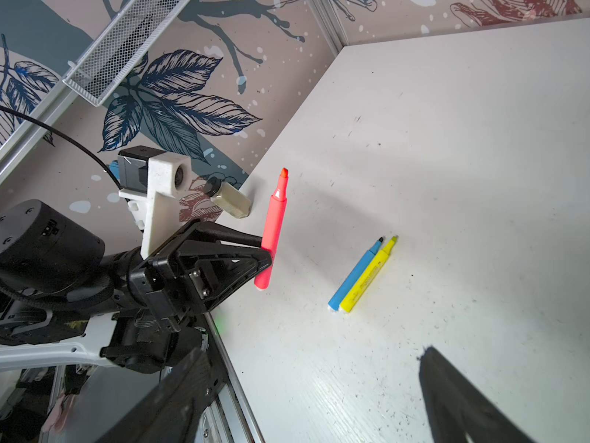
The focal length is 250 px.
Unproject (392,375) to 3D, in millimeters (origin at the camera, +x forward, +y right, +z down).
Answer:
(278, 113, 165)

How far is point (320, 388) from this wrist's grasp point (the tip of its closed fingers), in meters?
0.276

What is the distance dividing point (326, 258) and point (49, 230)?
31.7 cm

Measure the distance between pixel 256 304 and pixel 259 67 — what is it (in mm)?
561

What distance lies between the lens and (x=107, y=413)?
573 mm

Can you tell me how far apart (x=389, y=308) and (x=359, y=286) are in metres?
0.045

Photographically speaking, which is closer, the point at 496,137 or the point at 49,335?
the point at 49,335

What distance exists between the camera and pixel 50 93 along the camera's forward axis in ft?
1.542

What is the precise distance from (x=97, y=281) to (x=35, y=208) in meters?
0.072

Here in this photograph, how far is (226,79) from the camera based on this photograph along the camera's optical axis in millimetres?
635

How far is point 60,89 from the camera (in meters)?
0.473

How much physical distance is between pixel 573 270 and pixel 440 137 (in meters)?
0.231

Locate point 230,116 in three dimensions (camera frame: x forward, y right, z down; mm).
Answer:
(671, -168, -262)

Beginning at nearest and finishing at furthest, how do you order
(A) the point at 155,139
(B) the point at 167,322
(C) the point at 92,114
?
(B) the point at 167,322 < (C) the point at 92,114 < (A) the point at 155,139

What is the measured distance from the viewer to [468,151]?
336 millimetres

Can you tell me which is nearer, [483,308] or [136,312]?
[483,308]

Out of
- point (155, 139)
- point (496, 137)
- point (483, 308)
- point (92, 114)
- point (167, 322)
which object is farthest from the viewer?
point (155, 139)

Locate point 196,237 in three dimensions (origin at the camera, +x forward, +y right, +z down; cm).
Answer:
(25.6, -9.6, 1.5)

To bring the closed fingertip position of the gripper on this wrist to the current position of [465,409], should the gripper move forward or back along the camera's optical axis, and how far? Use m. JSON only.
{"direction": "back", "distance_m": 0.031}

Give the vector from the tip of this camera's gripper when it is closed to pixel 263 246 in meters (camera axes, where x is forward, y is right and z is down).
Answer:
(0.142, -0.035, -0.027)

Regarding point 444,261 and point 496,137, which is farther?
point 496,137

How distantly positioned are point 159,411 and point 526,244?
1.118 ft

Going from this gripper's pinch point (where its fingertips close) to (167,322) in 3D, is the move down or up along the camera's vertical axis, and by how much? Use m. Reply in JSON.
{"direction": "down", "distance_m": 0.032}

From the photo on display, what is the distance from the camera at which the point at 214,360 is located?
1.479ft

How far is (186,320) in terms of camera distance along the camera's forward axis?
248 mm

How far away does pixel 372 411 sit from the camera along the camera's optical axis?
276 mm

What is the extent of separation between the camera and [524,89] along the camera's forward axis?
1.058ft
